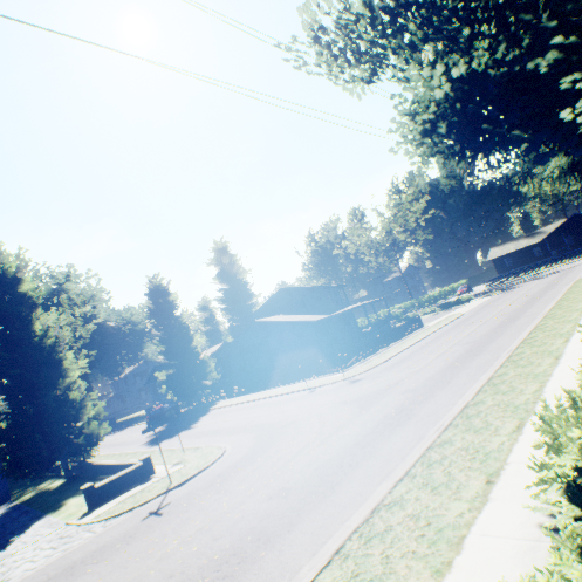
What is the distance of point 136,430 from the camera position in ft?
127

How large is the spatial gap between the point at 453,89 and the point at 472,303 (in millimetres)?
32347

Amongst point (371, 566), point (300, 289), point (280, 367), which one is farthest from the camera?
point (300, 289)

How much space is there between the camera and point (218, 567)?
7.15m

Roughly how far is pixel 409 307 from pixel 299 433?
2518 inches

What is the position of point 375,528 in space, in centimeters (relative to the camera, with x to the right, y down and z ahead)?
(147, 423, 658)

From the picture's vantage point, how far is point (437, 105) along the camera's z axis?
17334mm

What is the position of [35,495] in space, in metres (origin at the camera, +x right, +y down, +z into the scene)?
(-15.68, 12.60, 21.47)

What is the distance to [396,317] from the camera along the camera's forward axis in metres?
58.5

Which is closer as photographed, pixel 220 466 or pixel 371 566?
pixel 371 566

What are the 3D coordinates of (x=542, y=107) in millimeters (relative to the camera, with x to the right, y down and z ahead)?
(8097, -5910, 12978)

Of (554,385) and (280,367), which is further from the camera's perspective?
(280,367)

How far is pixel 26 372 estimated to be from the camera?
2159 cm

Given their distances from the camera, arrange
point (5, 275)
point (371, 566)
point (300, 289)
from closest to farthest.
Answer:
point (371, 566) → point (5, 275) → point (300, 289)

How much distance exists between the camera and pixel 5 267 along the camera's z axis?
22.9 meters

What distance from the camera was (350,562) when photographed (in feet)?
19.3

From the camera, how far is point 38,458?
68.5 ft

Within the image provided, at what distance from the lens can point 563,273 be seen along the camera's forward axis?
140ft

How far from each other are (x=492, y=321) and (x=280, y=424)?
1740 centimetres

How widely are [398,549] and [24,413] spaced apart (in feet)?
77.3

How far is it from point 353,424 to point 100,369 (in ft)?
234

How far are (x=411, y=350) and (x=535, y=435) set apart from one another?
61.2 feet

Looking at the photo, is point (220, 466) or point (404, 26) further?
point (220, 466)
